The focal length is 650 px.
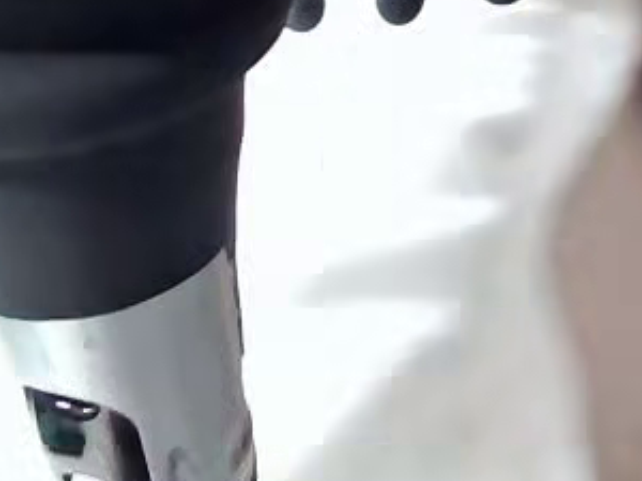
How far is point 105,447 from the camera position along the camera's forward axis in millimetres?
76

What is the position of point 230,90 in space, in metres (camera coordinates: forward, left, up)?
(0.065, 0.009, 0.015)

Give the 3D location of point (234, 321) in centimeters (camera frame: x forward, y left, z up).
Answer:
(8.2, 1.1, -1.0)

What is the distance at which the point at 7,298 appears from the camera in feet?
0.21

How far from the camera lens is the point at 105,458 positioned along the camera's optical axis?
77 mm

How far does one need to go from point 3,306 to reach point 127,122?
0.083 ft

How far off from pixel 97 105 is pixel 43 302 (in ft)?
0.07

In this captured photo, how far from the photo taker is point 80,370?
0.231 ft

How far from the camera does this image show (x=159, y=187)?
63mm

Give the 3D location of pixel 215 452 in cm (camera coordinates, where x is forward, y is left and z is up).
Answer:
(8.5, 1.3, -2.6)

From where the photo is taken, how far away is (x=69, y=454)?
77 mm

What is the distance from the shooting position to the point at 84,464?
3.06 inches

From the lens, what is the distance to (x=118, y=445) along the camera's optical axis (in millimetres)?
76

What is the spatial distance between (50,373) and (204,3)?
0.04m

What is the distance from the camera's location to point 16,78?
2.03 inches
